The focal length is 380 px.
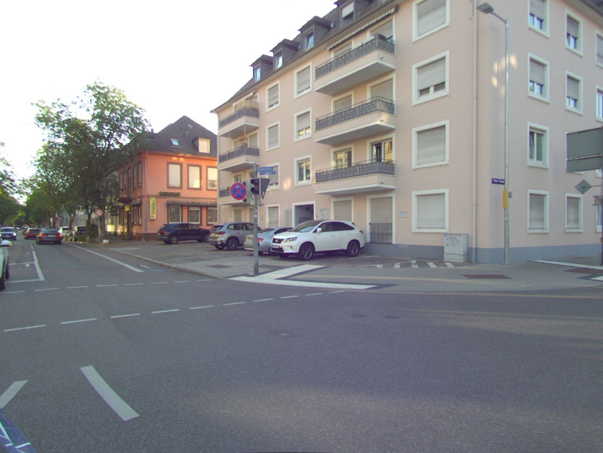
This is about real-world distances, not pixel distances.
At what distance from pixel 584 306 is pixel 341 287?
5050 mm

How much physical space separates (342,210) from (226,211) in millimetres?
14008

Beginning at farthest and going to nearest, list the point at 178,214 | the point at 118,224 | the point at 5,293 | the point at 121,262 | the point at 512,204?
the point at 118,224 > the point at 178,214 > the point at 121,262 > the point at 512,204 > the point at 5,293

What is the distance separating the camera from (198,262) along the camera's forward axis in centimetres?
1640

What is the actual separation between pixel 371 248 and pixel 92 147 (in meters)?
27.3

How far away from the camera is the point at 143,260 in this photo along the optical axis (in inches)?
736

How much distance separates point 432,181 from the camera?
51.1 ft

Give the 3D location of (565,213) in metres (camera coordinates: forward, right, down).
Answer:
(16.83, 11.55, -0.55)

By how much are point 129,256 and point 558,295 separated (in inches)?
782

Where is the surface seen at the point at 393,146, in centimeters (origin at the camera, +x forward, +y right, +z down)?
(1715, 416, -352)

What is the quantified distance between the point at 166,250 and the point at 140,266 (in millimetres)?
8713

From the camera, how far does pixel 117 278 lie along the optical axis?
11906 millimetres

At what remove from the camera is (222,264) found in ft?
50.0

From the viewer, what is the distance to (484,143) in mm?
13826

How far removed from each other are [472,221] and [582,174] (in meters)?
7.71

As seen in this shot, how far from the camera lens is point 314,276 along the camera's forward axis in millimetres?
11686

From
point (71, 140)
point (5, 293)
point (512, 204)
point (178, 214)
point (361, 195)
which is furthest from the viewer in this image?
point (178, 214)

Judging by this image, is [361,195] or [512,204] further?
[361,195]

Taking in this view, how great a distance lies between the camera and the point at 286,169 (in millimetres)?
24096

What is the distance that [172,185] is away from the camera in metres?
36.4

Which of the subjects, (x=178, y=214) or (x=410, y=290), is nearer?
(x=410, y=290)

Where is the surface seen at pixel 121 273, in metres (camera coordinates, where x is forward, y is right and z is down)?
(13.14, -6.37, 1.63)

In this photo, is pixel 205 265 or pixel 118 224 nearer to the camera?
pixel 205 265
